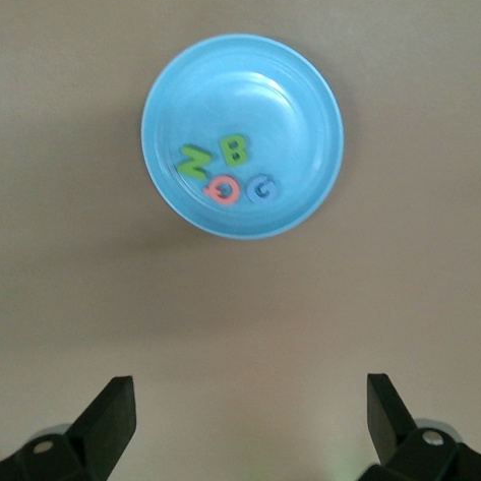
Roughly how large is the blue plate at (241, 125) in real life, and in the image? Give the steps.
Physical span ≈ 19.6 cm
Opposite edges: (169, 64), (315, 209)
Apparent span = √((315 − 169)² + (209 − 64)²) = 206 px
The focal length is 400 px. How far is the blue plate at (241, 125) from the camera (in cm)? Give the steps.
Depth = focal length × physical span ÷ apparent span = 400 × 19.6 ÷ 206 = 38.1 cm
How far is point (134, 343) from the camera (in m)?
0.51
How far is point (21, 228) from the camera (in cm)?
44.8
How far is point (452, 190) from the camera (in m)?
0.43
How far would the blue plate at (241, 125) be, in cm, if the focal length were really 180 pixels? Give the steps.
Depth = focal length × physical span ÷ apparent span = 180 × 19.6 ÷ 206 = 17.1 cm
